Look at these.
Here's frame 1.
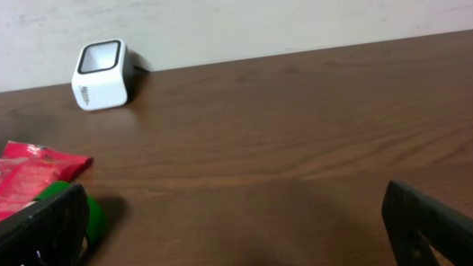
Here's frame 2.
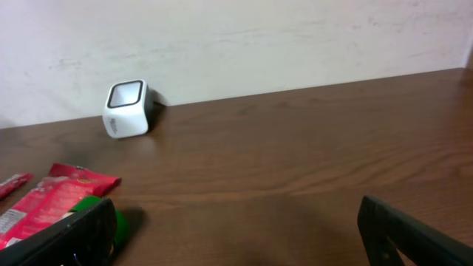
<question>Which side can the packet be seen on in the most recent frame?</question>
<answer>left</answer>
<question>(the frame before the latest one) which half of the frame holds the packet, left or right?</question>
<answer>left</answer>
